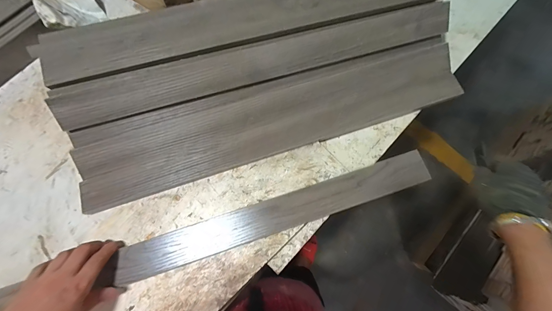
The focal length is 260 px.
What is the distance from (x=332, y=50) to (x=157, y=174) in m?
0.346

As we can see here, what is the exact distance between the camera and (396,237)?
124.8 centimetres

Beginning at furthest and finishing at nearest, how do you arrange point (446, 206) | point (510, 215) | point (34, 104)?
point (446, 206)
point (34, 104)
point (510, 215)

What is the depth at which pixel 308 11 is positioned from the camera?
410mm

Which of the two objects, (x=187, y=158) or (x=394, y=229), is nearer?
(x=187, y=158)

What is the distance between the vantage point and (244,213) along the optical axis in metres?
0.393

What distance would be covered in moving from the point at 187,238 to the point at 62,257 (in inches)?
5.98

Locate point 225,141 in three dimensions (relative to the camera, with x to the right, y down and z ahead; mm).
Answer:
(-82, -22, 420)

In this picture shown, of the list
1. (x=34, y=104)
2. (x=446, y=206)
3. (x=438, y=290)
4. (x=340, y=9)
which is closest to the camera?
(x=340, y=9)

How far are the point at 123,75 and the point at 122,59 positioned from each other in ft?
0.072

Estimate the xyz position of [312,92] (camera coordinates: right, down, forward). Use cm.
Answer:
(6.2, -10.6, 42.9)

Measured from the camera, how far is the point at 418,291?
1.139m

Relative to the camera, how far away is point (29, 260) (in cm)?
39.6

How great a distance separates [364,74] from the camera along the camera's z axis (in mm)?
449

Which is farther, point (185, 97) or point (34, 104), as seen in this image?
point (34, 104)

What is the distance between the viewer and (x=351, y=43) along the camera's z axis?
1.404 ft

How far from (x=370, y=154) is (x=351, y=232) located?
947 mm

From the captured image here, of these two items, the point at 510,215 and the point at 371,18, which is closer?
the point at 510,215

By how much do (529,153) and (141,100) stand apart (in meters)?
1.508

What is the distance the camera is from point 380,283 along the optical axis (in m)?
1.225

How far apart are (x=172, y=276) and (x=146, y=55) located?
0.331 meters

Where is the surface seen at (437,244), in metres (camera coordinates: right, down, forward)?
(0.735, 0.402, 1.167)

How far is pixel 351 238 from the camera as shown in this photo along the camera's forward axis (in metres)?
1.286
